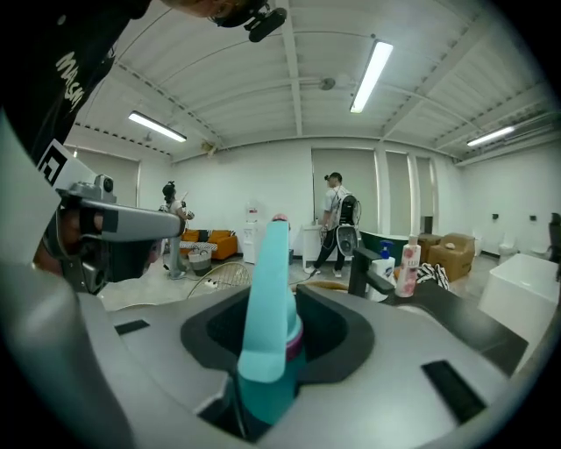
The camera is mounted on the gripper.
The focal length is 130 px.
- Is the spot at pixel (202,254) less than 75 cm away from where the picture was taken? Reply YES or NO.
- NO
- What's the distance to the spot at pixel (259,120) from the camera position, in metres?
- 2.159 m.
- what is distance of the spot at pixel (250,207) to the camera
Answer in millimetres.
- Roughly 2606 mm from the viewpoint.
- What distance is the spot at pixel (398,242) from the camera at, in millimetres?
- Close to 1880 mm.
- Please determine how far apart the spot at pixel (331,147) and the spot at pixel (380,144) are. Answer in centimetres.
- 119.2 cm or so.
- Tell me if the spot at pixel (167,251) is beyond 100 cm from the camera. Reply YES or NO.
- YES
